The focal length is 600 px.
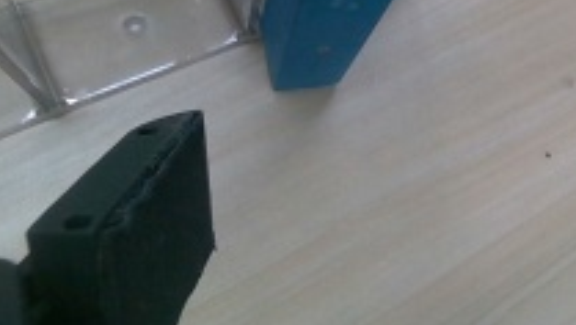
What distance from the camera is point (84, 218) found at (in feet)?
0.24

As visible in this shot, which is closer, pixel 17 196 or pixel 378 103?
pixel 17 196

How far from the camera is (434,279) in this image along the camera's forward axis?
24.1cm

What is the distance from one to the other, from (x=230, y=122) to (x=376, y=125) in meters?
0.06

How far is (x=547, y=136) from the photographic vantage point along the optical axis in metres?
0.26

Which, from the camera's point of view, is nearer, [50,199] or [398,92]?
[50,199]

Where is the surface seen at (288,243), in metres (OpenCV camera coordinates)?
(0.001, 0.031, 0.236)

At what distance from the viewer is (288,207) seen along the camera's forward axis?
0.24 m

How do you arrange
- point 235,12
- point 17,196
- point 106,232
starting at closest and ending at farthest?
1. point 106,232
2. point 17,196
3. point 235,12

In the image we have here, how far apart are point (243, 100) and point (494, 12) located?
12.3 centimetres

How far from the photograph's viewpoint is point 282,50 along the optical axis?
20.1cm

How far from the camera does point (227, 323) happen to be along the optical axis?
0.23 meters

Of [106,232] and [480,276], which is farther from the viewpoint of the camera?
[480,276]

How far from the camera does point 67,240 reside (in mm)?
68

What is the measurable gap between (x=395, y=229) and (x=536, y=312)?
69 mm

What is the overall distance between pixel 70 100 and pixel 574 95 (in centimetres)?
21.6

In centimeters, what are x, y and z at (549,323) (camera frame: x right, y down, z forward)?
(10.9, 6.7, 24.4)

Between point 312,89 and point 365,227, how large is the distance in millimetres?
60

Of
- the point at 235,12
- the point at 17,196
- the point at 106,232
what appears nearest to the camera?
the point at 106,232

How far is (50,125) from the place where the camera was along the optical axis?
0.23 metres

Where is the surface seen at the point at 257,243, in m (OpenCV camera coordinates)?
(-0.011, 0.031, 0.235)

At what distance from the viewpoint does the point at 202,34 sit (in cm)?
24.5

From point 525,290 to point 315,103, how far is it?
0.12 m
